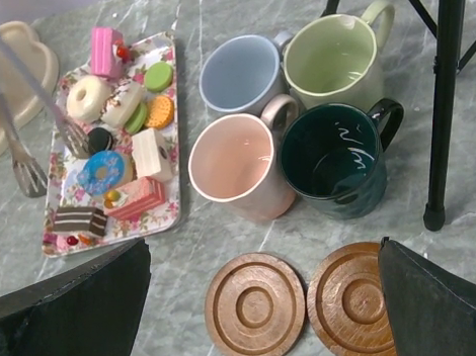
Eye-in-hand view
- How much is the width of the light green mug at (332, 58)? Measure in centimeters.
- 8.9 cm
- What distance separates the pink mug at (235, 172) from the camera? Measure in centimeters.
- 42.4 cm
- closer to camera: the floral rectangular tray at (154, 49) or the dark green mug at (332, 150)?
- The dark green mug
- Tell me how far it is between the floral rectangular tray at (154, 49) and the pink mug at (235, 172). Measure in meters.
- 0.280 m
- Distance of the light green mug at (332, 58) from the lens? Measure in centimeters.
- 40.4 cm
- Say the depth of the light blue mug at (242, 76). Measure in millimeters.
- 413 mm
